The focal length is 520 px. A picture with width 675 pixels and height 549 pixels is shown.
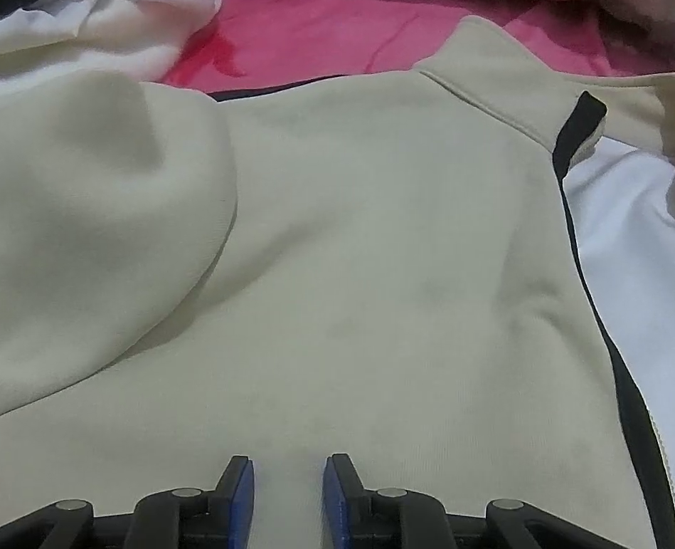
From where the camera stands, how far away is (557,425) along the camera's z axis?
0.144 m

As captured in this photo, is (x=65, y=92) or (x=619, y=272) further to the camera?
(x=619, y=272)

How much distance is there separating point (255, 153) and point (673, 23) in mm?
345

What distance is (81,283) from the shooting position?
161 mm

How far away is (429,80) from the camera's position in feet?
0.842

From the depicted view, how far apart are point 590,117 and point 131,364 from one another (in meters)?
0.236

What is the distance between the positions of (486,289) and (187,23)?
272mm

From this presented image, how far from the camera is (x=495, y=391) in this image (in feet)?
0.503

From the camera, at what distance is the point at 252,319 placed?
0.172 meters

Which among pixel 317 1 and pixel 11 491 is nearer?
pixel 11 491

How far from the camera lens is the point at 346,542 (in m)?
0.088

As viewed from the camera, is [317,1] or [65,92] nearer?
[65,92]

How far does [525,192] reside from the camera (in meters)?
0.212

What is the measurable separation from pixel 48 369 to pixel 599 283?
19.7cm

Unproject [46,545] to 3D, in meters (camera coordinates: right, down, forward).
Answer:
(-0.043, 0.039, 0.063)

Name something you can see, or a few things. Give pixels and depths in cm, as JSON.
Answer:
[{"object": "cream zip jacket", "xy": [368, 253], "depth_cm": 19.1}]

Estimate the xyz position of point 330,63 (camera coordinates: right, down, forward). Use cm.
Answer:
(-0.3, -13.4, 31.8)

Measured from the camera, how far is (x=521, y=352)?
162mm
